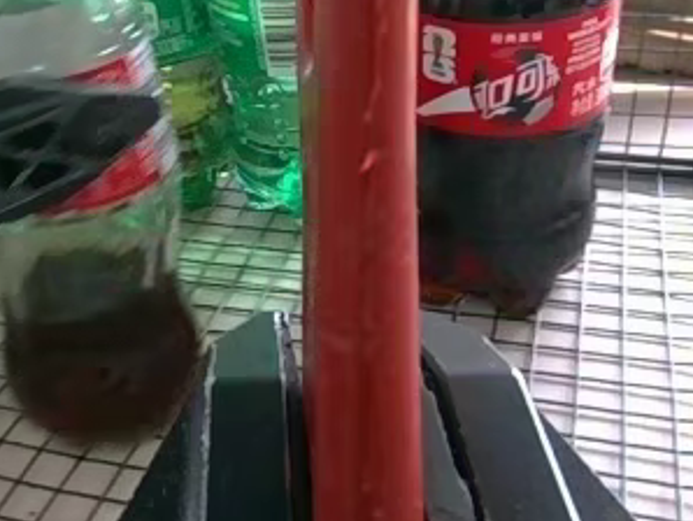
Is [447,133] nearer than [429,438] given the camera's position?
No

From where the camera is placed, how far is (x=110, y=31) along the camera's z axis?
0.732 ft

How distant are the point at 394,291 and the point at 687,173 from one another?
0.325 metres

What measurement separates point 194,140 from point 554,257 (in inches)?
5.32

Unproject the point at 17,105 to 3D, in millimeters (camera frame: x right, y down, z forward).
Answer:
(-71, -33, 190)

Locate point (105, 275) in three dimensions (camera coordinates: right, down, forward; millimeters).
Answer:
(-67, 4, 252)

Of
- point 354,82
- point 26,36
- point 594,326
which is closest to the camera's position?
point 354,82

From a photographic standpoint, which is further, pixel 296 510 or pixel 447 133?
pixel 447 133

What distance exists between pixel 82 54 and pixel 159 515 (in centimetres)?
17.5

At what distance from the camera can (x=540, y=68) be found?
24.7 centimetres

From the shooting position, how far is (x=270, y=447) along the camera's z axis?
2.74 inches

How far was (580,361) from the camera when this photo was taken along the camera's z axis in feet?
0.889

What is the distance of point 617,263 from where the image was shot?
313 mm

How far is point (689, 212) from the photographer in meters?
0.337

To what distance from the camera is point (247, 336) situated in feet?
0.269

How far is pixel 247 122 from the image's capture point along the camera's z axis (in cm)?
32.6

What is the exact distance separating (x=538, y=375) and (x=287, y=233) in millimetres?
110

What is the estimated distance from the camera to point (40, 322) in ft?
0.854

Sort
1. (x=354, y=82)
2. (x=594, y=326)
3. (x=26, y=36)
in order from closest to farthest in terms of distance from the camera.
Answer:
1. (x=354, y=82)
2. (x=26, y=36)
3. (x=594, y=326)

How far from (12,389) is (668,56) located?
0.344 metres

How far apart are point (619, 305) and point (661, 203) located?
2.64 inches

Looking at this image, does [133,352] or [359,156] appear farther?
[133,352]

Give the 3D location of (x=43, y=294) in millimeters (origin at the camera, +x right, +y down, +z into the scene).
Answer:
(-87, 10, 254)
